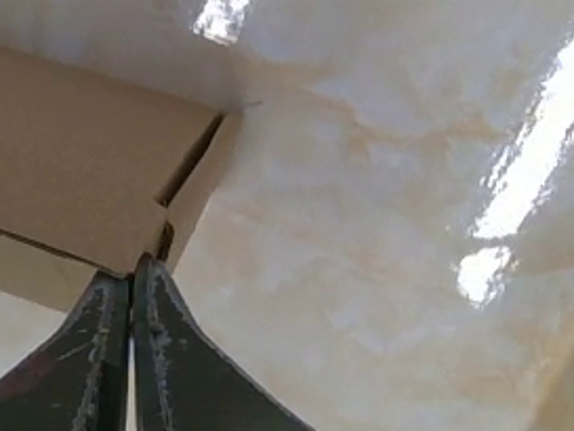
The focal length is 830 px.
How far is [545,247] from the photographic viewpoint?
236 mm

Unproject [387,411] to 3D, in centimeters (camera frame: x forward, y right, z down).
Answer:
(25.8, 2.9, 5.8)

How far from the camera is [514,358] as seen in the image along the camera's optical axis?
0.25 metres

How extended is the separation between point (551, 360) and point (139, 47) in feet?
0.47

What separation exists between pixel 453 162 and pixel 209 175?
6.6 centimetres

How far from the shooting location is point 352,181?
23.4 centimetres

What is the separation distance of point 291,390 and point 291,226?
0.05 metres

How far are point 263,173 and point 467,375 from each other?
0.08 m

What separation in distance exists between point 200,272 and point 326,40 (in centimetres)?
7.8

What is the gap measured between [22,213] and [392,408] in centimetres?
15.1

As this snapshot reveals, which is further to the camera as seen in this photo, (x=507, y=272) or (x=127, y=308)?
(x=507, y=272)

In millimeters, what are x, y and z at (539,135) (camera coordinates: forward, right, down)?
(225, 64, -21)

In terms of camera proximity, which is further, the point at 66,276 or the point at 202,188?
the point at 202,188

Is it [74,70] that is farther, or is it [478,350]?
[478,350]

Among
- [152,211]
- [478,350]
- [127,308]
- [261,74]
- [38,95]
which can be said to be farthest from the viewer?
[478,350]

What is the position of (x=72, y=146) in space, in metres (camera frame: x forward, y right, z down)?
(0.170, -0.045, -0.015)

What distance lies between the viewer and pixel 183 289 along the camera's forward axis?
25.0 centimetres

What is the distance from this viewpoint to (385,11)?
8.52 inches

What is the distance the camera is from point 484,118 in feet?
0.74

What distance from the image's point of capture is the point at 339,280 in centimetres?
24.4

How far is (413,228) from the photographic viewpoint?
0.777 feet

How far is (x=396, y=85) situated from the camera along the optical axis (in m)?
0.22

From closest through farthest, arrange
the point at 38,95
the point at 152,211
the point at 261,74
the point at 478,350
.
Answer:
the point at 152,211 < the point at 38,95 < the point at 261,74 < the point at 478,350
